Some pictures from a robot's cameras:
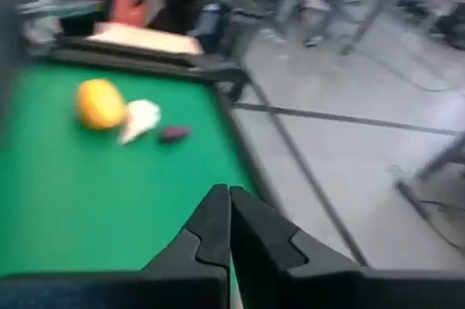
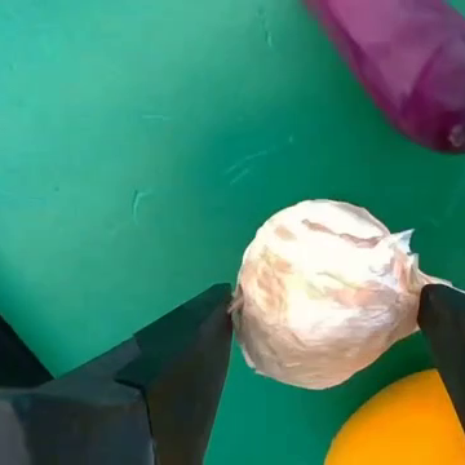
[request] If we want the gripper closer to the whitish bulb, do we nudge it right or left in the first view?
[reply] Left
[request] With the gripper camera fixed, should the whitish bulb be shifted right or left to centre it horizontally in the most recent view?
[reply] Left
